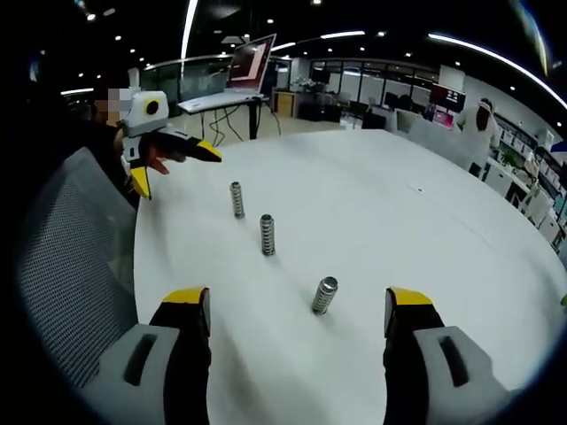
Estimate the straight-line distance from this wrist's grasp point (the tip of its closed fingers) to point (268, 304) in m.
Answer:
0.067

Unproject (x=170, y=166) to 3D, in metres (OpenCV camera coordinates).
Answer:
(-0.343, -0.125, 0.448)

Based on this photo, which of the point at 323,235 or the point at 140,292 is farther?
the point at 323,235

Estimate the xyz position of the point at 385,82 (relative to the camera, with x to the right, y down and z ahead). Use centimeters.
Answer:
(251.0, -334.8, 363.2)

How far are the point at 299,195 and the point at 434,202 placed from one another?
13.15 inches

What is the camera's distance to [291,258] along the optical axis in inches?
8.89

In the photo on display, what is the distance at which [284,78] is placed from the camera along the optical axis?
4784mm

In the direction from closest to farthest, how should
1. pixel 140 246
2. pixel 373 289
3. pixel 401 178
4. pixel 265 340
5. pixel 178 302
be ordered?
pixel 178 302 < pixel 265 340 < pixel 373 289 < pixel 140 246 < pixel 401 178

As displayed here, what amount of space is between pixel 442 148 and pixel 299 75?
548.6cm

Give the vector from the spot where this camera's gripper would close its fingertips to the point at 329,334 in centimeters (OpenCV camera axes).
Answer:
(3.3, 5.8, 2.4)

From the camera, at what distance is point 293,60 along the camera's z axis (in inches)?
177.05

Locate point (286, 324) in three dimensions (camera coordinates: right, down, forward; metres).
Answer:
(-0.004, 0.112, 0.158)

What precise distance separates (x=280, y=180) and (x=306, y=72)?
20.159ft

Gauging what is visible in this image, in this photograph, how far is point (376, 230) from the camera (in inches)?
10.74

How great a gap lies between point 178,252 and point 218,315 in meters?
0.111

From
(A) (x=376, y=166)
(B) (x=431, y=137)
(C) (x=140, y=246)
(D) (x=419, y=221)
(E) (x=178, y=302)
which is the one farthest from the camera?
(B) (x=431, y=137)

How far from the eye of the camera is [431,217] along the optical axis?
12.18 inches

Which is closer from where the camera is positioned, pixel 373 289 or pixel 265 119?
pixel 373 289

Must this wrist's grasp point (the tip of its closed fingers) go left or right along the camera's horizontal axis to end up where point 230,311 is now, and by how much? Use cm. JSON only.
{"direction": "left", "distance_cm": 6.5}

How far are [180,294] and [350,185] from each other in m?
0.375

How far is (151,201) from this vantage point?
313 millimetres

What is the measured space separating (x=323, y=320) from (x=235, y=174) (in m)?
0.343

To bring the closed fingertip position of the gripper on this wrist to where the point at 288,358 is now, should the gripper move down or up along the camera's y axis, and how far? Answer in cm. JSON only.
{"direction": "down", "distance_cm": 7.1}

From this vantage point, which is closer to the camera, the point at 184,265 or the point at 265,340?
the point at 265,340

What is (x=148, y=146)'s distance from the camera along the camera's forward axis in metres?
0.224

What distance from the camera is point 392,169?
0.488m

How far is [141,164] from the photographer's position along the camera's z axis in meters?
0.186
